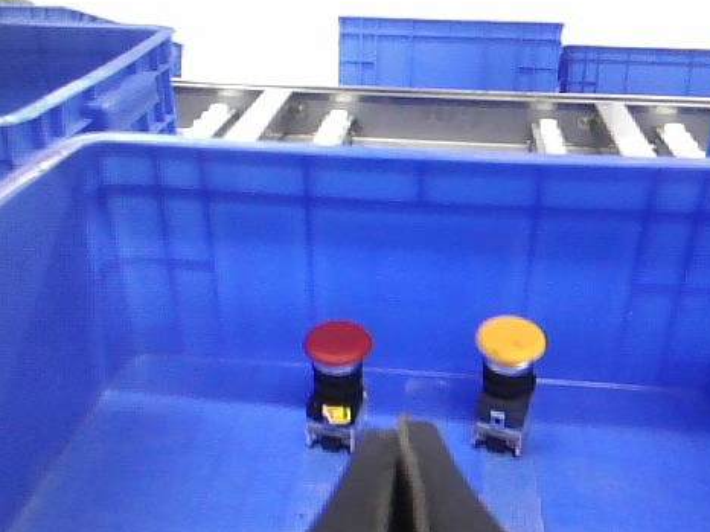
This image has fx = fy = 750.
Estimate the distance from the camera to the yellow button seen at <508, 339>. [centimeters]
42.1
How wide does the yellow button seen at <508, 339> measure, in centimeters?
3.8
Please work out how wide the dark red button seen at <339, 340> is. [centimeters]
3.8
